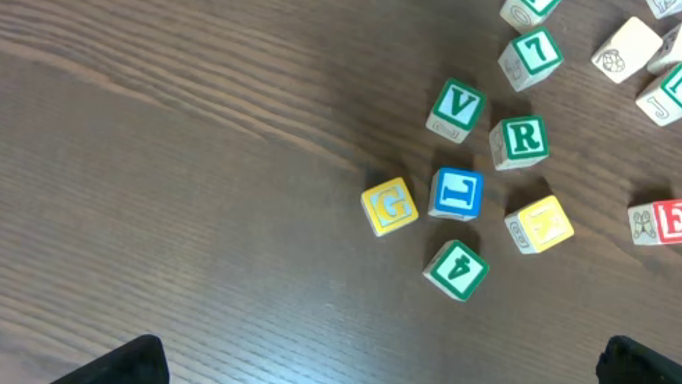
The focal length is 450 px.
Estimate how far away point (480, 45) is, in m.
0.35
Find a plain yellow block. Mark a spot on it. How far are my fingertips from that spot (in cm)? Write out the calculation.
Where the fingertips would meet: at (373, 364), depth ≈ 9.5 cm
Plain yellow block: at (386, 201), depth ≈ 30.3 cm
Forward = object depth − fingertip depth = 30.3 − 9.5 = 20.8 cm
Right of the fingertips ≈ 0.6 cm
Down from the fingertips ≈ -3.6 cm
Straight-line distance = √(forward² + right² + down²) = √(20.8² + 0.6² + (-3.6)²) = 21.1 cm
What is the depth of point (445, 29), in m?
0.35
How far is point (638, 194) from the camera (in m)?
0.34
